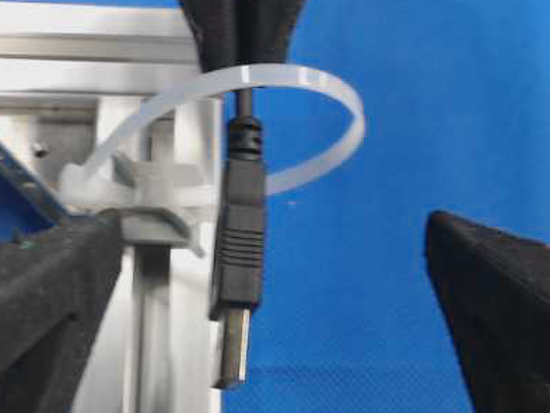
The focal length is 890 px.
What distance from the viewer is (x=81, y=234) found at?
13.3 cm

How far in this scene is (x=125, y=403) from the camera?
0.18 m

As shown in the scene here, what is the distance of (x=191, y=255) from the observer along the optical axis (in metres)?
0.19

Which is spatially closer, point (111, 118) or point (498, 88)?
point (111, 118)

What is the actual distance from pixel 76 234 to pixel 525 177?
15.3cm

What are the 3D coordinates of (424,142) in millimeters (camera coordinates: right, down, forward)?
(42, -18, 251)

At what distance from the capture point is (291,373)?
21.1 centimetres

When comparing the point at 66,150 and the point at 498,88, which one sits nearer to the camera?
the point at 66,150

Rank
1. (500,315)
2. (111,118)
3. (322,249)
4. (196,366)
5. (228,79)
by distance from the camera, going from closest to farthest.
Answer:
(500,315), (228,79), (196,366), (111,118), (322,249)

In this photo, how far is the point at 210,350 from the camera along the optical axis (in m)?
0.18

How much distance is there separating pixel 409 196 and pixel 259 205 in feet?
0.31

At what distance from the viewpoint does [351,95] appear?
0.17 m

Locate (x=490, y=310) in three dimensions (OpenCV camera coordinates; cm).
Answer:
(2.9, 1.4, 12.1)

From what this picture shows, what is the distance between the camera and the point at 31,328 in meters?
0.11

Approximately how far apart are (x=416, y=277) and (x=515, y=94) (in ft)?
0.23

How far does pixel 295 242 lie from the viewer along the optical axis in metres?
0.23

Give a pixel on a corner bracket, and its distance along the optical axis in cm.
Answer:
[24, 156], 20.7 cm

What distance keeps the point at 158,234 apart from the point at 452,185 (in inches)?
3.61
